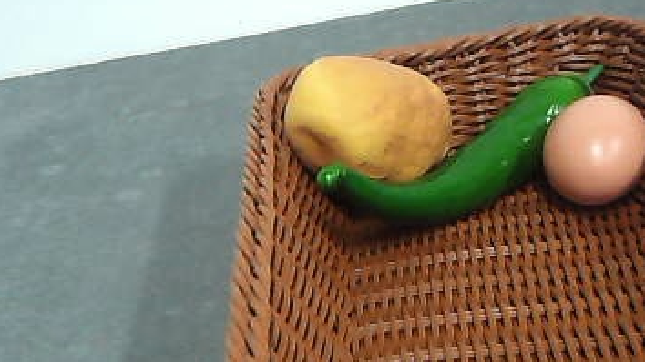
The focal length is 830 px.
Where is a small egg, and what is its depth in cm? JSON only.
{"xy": [594, 146], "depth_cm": 34.6}
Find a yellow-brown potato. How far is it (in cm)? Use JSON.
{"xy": [368, 115], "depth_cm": 34.5}
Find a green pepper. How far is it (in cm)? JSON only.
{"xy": [472, 170], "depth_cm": 36.8}
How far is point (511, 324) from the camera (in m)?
0.31
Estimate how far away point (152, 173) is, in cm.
50.6
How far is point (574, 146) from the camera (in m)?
0.35
